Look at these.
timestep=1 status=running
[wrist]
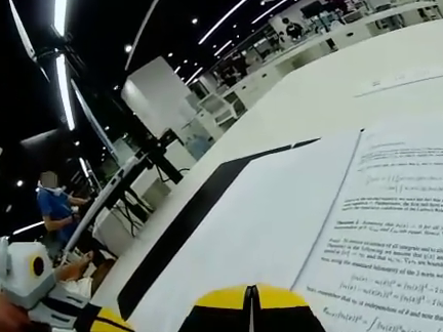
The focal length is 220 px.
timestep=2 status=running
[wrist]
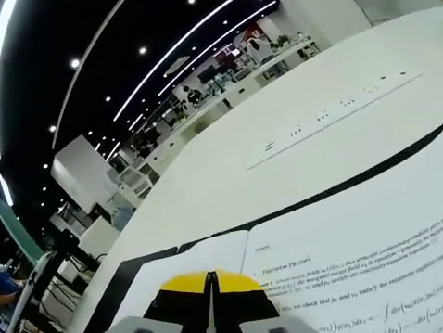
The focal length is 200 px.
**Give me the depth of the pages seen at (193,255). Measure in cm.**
19 cm

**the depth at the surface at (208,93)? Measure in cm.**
542 cm

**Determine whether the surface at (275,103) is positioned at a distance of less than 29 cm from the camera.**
No

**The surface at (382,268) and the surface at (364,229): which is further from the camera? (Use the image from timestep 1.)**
The surface at (364,229)

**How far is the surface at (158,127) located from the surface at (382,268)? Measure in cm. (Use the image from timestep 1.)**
479 cm

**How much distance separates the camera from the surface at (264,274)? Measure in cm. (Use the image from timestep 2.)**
11 cm

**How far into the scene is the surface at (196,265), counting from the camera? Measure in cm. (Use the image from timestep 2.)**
17 cm

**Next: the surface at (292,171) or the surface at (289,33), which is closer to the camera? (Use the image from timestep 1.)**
The surface at (292,171)

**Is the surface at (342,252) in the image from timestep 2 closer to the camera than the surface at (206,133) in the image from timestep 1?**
Yes

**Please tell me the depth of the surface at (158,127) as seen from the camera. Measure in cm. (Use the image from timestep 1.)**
455 cm

